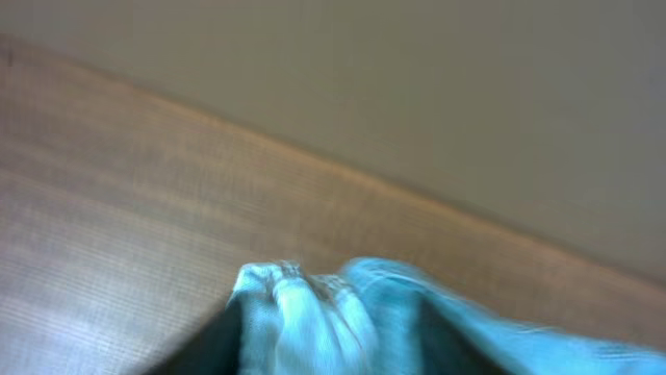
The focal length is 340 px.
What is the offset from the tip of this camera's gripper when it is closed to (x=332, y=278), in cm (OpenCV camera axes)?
(0.0, 2.9, 14.2)

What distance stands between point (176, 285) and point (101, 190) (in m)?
0.10

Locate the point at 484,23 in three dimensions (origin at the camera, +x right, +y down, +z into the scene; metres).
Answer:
(0.085, -0.093, 0.189)

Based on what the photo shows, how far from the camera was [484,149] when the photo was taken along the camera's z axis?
0.816 ft

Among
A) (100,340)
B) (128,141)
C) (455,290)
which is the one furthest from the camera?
(128,141)

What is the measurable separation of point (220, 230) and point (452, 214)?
19.5cm

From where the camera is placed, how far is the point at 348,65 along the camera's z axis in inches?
9.16

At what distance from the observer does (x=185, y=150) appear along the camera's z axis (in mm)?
285

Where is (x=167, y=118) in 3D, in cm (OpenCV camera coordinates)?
(-15.1, -6.3, 30.4)

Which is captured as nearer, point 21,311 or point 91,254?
point 21,311

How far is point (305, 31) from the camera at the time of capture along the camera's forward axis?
0.735ft

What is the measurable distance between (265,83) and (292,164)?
7.2cm

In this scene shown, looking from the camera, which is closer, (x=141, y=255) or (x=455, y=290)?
(x=141, y=255)

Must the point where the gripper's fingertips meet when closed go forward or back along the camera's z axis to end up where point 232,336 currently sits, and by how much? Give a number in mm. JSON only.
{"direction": "back", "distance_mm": 23}

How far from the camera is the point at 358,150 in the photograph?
0.941 ft

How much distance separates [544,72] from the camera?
0.648 ft

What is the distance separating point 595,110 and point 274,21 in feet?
0.69

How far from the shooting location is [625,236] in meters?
0.27

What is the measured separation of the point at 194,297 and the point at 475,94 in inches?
8.75

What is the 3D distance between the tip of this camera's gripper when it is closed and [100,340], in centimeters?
16.5

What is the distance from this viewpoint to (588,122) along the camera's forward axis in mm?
211

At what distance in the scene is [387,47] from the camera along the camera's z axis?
0.21 meters

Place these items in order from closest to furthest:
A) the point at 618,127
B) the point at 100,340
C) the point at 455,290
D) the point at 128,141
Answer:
the point at 100,340, the point at 618,127, the point at 455,290, the point at 128,141

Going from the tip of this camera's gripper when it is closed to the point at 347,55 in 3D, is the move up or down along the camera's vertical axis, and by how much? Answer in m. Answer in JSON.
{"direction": "up", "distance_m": 0.123}

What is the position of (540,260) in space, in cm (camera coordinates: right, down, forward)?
(17.7, 6.2, 28.7)

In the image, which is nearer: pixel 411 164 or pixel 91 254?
pixel 91 254

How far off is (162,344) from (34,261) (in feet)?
0.32
